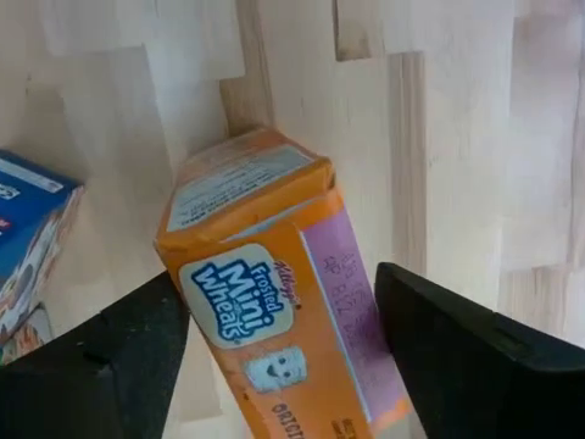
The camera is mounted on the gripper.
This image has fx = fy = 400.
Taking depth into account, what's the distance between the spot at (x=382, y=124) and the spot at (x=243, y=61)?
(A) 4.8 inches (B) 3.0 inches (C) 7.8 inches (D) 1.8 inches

(B)

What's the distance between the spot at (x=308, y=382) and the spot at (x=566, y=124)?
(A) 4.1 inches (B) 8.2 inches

(B)

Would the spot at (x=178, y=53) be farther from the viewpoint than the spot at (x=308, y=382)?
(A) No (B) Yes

(B)

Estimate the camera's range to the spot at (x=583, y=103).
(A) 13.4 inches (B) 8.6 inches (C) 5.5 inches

(B)

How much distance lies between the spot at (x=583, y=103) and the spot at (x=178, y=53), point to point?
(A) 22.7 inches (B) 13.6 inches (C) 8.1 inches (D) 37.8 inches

(C)

